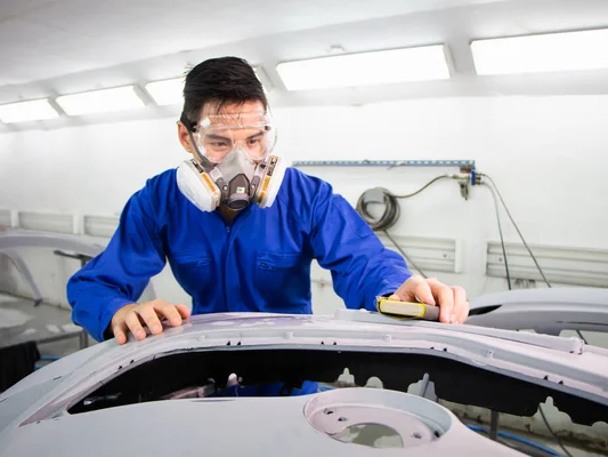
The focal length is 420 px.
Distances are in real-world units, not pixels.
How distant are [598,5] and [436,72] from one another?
0.93 metres

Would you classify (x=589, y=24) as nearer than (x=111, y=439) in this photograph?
No

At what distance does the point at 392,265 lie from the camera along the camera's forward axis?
4.65 feet

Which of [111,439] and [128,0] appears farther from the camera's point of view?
[128,0]

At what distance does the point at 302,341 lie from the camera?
1.08m

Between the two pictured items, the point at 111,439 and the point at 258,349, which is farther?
the point at 258,349

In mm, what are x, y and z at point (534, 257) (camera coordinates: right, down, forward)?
(1487, 187, 2649)

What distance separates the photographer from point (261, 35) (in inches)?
105

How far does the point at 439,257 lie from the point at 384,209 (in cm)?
52

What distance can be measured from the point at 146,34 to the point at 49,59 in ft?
4.06

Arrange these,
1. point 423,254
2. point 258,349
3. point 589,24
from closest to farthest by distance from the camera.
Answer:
point 258,349 < point 589,24 < point 423,254

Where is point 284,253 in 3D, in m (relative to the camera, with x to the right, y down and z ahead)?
(-0.07, 0.09, 1.58)

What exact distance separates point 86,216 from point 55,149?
105cm

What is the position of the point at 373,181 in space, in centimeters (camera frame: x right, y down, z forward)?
(53, -36, 314)

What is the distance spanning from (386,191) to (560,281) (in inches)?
50.0

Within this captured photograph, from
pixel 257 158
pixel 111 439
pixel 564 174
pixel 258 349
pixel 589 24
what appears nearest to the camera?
pixel 111 439

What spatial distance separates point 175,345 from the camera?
1097mm

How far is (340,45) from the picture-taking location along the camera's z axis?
2.62 meters

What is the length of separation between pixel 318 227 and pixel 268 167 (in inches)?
11.6

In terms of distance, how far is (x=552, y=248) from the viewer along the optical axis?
259 cm

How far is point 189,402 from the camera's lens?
81 cm

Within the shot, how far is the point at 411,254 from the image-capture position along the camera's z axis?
3064mm

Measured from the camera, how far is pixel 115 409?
2.63 ft
